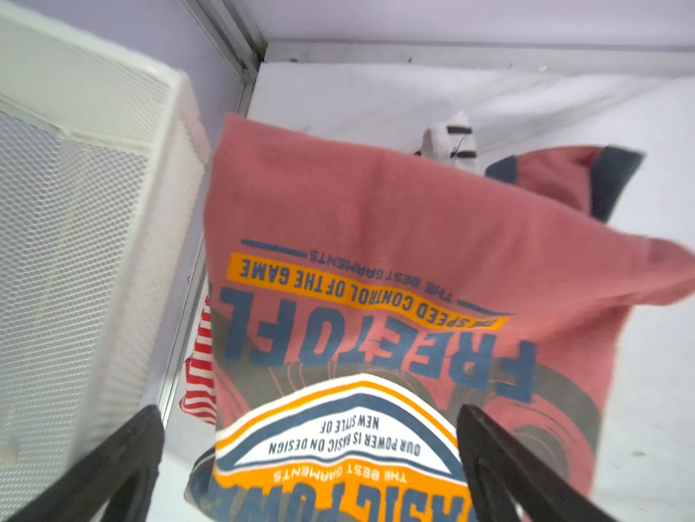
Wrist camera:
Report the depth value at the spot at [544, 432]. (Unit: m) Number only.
0.15
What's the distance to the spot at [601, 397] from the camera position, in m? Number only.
0.15
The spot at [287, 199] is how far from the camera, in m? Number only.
0.12
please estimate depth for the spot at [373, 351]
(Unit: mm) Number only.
150
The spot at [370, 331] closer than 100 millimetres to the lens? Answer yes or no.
No
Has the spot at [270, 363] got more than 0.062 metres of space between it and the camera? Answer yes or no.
Yes
